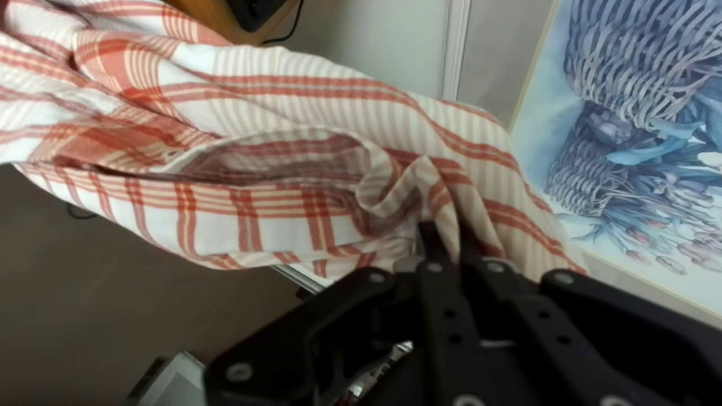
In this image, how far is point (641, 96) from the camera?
0.455m

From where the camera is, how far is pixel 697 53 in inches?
15.26

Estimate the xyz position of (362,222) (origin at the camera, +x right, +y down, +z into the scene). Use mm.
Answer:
(0, 7, 171)

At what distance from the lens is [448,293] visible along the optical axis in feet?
0.350

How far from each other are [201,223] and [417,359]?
0.111 metres

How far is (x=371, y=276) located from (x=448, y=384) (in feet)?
0.161

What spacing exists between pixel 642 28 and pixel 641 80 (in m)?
0.064

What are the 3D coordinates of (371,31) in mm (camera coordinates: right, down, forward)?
(12, -244, 581)

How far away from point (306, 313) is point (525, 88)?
50.9 cm

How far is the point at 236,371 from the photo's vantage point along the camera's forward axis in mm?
84

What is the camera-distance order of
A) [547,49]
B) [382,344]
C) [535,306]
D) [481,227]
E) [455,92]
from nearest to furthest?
[535,306] < [382,344] < [481,227] < [547,49] < [455,92]

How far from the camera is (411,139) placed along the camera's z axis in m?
0.170

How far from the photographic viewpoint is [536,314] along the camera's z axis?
0.096m

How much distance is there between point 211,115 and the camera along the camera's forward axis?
0.174 meters

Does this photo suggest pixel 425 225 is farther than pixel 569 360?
Yes

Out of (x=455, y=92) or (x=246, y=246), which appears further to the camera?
(x=455, y=92)

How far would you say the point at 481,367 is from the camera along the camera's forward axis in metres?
0.077
